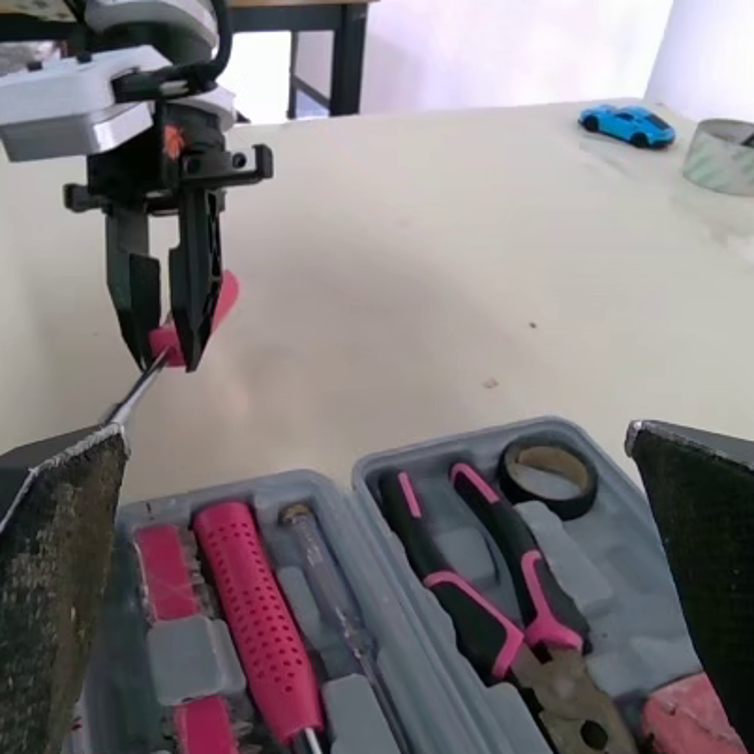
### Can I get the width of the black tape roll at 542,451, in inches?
Around 1.7 in, I'd say.

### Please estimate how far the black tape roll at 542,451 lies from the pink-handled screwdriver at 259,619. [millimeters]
approx 160 mm

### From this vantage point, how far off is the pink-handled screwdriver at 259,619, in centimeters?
The camera is 26.0 cm from the pink-handled screwdriver at 259,619.

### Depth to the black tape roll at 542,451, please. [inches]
It's 13.3 in away.

